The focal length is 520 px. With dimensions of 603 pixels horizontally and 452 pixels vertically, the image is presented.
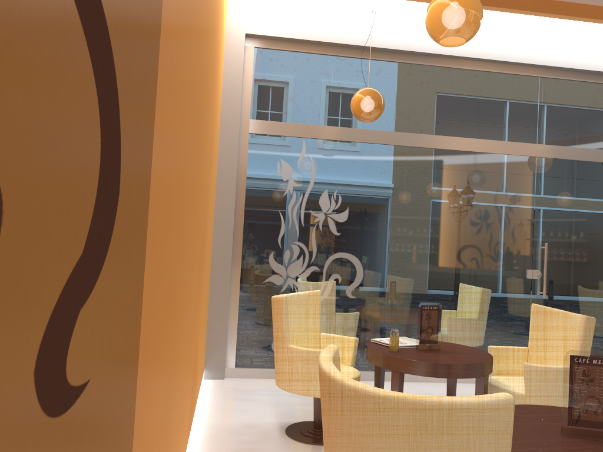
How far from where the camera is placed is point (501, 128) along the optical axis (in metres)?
5.74

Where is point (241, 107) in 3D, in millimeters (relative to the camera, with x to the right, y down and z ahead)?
(-614, -1219, 5364)

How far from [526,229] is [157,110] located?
5.30 m

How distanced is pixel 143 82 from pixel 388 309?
4.76m

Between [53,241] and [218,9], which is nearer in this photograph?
[53,241]

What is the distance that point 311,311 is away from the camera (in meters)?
4.21

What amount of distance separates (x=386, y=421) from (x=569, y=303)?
517cm

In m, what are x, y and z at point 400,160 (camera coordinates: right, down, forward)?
(1.06, -0.70, 5.58)

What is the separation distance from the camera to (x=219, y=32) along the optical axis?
415 cm

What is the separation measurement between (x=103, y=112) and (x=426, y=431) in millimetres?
1094

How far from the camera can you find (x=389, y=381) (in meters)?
5.48

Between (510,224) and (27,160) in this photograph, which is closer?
(27,160)

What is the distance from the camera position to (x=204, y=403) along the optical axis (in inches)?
173

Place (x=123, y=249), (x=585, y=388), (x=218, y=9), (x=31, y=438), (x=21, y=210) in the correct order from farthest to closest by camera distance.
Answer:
(x=218, y=9) → (x=585, y=388) → (x=123, y=249) → (x=31, y=438) → (x=21, y=210)

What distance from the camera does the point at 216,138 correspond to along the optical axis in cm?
481

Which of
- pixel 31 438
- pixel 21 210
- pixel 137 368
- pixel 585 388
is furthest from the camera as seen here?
pixel 585 388

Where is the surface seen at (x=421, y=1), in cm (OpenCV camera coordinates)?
(119, -223, 518)

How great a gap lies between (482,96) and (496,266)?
1.87 m

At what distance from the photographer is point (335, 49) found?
18.1ft

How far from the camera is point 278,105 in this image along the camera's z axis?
543 cm

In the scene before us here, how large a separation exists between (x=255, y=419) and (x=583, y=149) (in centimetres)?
460

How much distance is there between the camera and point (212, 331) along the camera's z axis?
5.18 m

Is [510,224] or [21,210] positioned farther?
[510,224]
